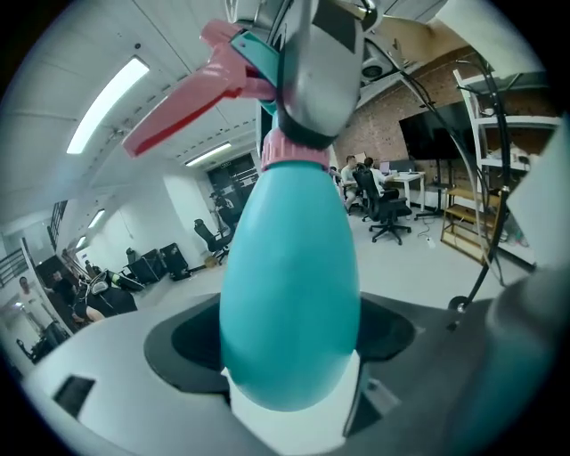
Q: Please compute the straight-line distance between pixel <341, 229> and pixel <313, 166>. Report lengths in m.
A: 0.04 metres
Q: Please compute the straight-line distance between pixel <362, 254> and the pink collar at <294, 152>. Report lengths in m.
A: 2.02 metres
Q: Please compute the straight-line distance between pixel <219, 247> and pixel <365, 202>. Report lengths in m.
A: 3.38 metres
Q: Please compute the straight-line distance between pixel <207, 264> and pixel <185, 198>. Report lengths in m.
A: 1.83 metres
